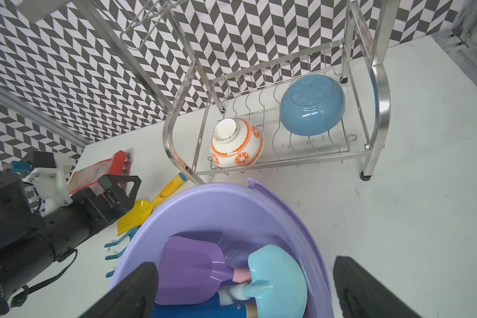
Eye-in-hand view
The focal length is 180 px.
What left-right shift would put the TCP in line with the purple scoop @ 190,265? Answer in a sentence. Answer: The lateral move that lines the hand up with the purple scoop @ 190,265 is 5.8 centimeters to the left.
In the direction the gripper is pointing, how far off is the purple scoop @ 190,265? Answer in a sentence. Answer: Depth-wise, along the approach, the purple scoop @ 190,265 lies in front of the fingers by 9.2 centimeters.
